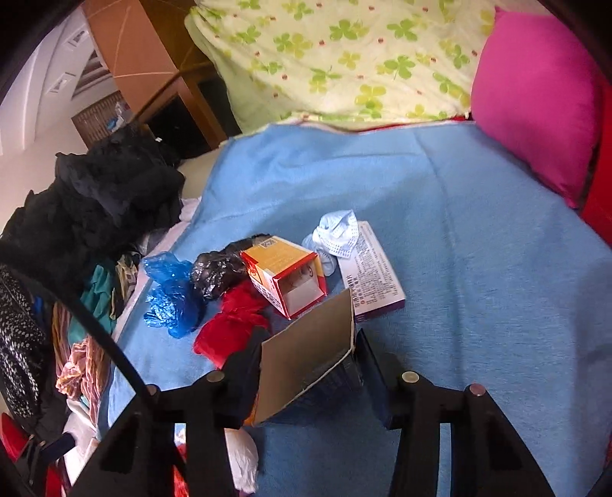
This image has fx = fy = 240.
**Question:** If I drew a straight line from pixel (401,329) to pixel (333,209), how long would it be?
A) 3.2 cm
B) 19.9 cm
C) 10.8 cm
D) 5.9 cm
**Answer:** B

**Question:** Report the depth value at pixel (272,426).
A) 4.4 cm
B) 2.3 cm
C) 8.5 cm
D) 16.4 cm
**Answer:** D

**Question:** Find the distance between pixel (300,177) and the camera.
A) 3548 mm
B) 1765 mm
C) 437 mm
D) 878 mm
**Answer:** C

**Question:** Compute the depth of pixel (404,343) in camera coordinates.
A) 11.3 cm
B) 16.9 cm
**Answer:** B

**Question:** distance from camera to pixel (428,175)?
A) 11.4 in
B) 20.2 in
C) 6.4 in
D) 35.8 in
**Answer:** A

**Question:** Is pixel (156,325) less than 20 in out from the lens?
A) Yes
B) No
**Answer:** A

